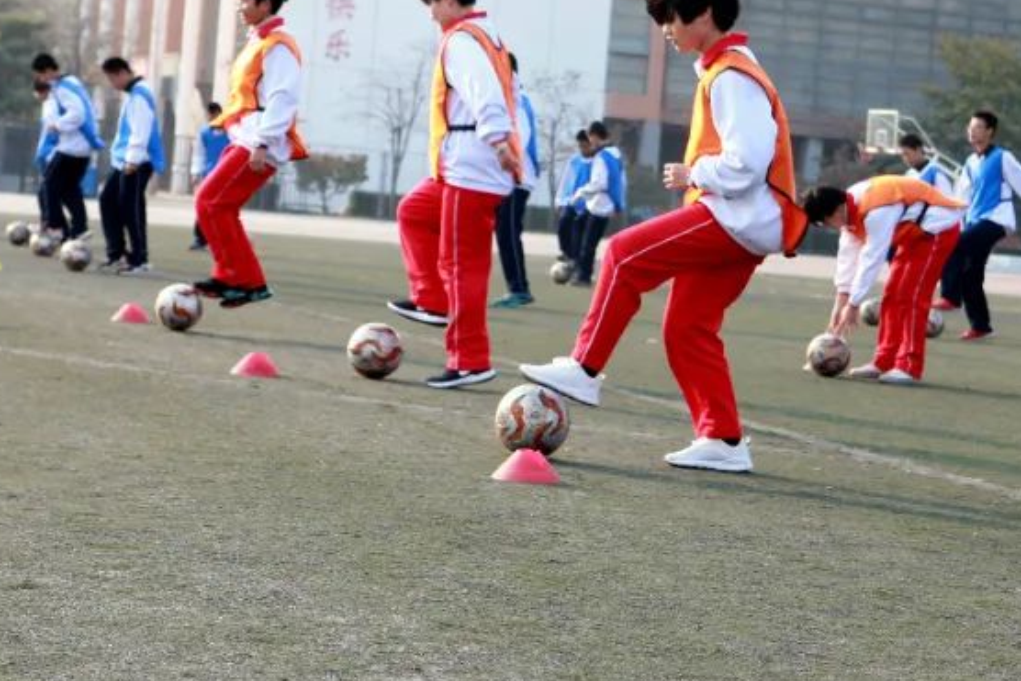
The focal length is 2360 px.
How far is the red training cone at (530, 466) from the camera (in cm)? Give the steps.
Endpoints: (492, 474), (559, 477)
Actual size: about 22.4 cm
Size in the image = sqrt((559 - 492)^2 + (477 - 474)^2) = 67 px
Depth = focal length * actual size / size in the image = 2360 * 22.4 / 67 = 789.0 cm
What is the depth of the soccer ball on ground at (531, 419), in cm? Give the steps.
Endpoints: (493, 420), (569, 420)
Actual size: about 26.7 cm
Size in the image = 569 - 493 = 76 px
Depth = focal length * actual size / size in the image = 2360 * 26.7 / 76 = 829.1 cm
